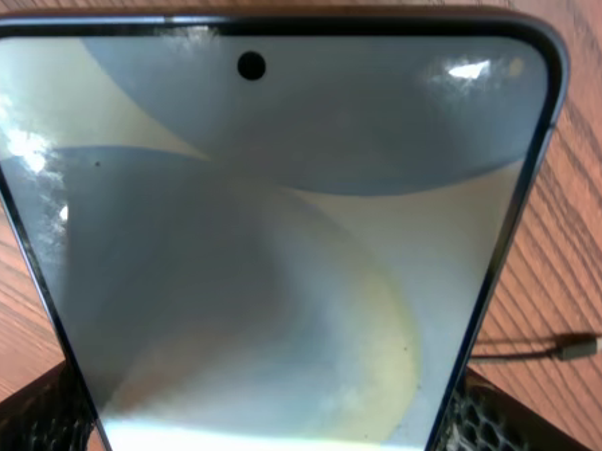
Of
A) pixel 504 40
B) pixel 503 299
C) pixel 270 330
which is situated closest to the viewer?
pixel 504 40

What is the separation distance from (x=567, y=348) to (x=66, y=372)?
0.851ft

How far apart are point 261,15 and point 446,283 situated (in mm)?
49

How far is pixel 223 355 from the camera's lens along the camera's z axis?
3.16 inches

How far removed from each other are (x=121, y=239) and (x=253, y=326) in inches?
1.06

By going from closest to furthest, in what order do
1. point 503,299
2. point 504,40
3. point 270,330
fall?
1. point 504,40
2. point 270,330
3. point 503,299

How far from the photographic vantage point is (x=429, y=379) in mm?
84

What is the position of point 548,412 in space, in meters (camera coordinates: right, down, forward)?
(0.164, 0.125, 0.296)

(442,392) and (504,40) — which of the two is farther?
(442,392)

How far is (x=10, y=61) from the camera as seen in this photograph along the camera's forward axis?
0.174ft

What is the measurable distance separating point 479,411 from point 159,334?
0.059 m

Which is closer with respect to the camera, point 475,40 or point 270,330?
point 475,40

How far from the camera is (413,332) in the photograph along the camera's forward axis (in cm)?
7.8

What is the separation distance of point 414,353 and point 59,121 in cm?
6.9

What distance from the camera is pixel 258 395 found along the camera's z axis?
86mm

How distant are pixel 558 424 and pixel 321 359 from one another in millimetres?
302

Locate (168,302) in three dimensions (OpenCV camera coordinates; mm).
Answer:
(-23, 13, 73)

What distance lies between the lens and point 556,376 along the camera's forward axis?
274mm

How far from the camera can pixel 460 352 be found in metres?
0.080

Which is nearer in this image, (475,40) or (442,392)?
(475,40)

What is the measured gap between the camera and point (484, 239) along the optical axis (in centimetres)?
6.8

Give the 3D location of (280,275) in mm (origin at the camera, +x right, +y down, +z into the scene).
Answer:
(-3, 8, 71)

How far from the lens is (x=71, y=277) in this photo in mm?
70
